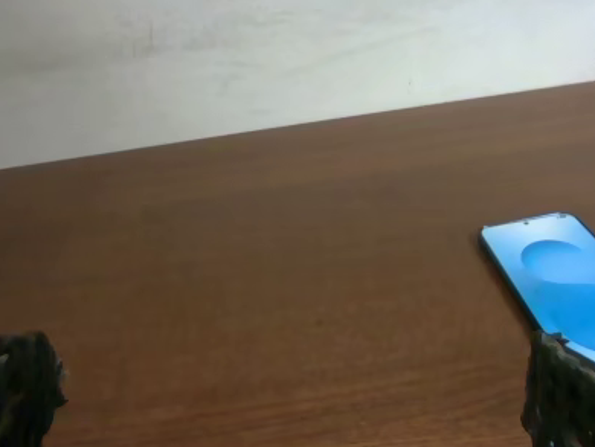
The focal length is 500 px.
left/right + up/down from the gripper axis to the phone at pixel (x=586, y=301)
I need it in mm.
Right 178 millimeters, then down 127 millimeters.
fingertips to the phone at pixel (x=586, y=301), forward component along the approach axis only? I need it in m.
0.174 meters.
